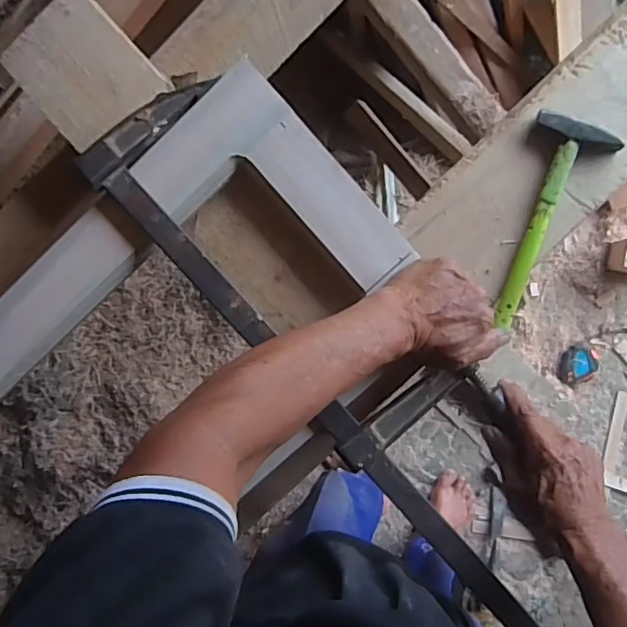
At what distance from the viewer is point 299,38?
0.756 meters

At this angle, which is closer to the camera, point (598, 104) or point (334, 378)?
point (334, 378)

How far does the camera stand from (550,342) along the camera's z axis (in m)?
1.247

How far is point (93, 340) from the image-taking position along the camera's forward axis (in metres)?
1.139

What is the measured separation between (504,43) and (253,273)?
0.773 metres

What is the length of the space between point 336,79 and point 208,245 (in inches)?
29.33

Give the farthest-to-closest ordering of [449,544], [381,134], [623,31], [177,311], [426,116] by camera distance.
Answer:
[177,311] → [426,116] → [381,134] → [623,31] → [449,544]

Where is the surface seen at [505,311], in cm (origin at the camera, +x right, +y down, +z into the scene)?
(20.7, -0.1, 59.6)

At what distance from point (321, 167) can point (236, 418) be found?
294mm

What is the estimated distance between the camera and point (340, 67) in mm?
1174

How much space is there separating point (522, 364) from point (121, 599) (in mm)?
1107

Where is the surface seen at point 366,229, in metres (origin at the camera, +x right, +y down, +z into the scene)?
(0.052, -0.078, 0.543)

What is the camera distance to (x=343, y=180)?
54.7 cm

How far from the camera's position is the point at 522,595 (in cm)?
122.0

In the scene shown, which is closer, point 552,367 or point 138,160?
point 138,160

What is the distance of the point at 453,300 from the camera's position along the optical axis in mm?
496

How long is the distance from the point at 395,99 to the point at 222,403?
796 millimetres

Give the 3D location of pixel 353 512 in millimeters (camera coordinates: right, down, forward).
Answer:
(67, 327, 881)

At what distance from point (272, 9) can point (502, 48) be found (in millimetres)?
580

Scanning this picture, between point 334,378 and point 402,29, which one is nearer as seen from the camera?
point 334,378

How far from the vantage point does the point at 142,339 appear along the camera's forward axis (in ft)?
3.875

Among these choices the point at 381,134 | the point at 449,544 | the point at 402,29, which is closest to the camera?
the point at 449,544

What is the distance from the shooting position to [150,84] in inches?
23.51
